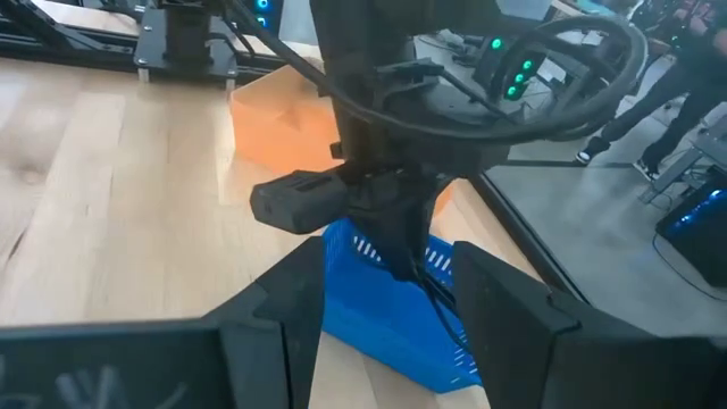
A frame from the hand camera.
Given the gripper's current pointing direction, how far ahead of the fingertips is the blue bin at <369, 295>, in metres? About 0.187 m
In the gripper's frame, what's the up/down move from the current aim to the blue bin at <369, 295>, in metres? Down 0.139 m
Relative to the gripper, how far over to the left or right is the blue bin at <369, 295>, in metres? Left 0.004 m
